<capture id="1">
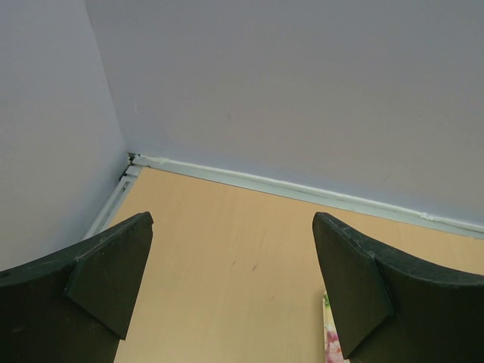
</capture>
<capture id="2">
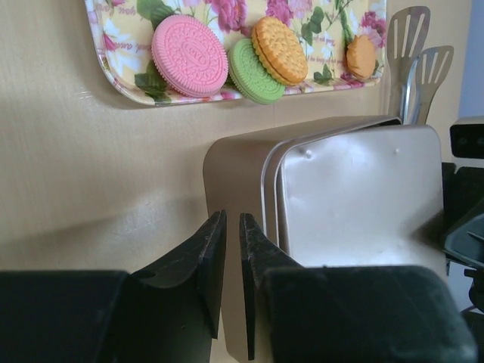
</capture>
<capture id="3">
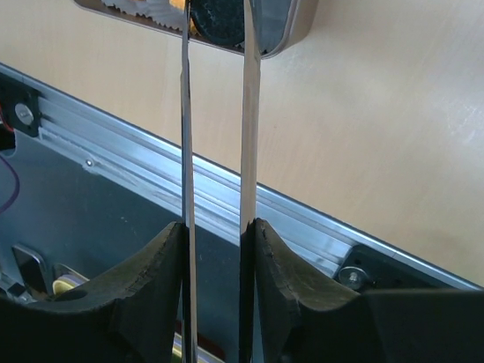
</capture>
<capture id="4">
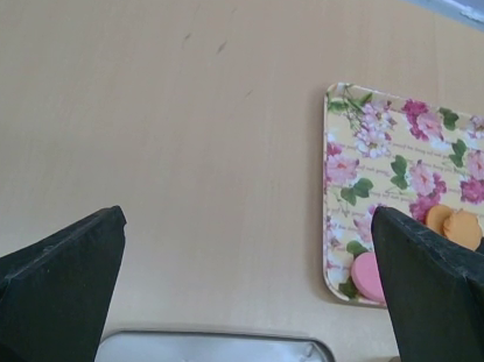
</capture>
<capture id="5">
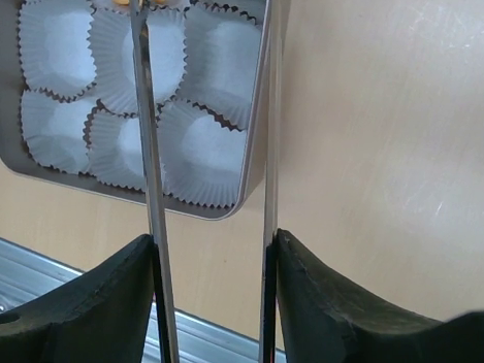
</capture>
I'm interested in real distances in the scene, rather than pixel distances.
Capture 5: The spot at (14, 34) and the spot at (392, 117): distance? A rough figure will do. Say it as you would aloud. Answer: twenty-seven centimetres
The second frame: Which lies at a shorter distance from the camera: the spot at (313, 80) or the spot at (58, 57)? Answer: the spot at (58, 57)
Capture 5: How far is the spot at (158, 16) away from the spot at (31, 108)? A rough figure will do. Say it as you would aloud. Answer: twelve centimetres
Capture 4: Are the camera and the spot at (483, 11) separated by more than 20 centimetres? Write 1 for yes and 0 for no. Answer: 1
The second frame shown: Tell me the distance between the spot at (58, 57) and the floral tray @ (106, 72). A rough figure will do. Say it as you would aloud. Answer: two centimetres
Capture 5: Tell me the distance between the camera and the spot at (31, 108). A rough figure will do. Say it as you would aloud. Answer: thirty-one centimetres
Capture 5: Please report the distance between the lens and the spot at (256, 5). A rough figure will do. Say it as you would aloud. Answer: twenty-six centimetres
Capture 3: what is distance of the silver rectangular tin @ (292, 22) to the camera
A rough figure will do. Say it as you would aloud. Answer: twenty-one centimetres
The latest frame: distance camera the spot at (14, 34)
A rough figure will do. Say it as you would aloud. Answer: twenty-eight centimetres
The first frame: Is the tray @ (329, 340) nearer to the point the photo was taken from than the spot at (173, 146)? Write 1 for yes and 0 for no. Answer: 1
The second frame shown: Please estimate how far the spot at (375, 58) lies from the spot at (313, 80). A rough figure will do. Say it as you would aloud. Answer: nine centimetres
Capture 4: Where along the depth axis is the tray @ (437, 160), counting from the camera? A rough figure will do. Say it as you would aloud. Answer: forty-seven centimetres
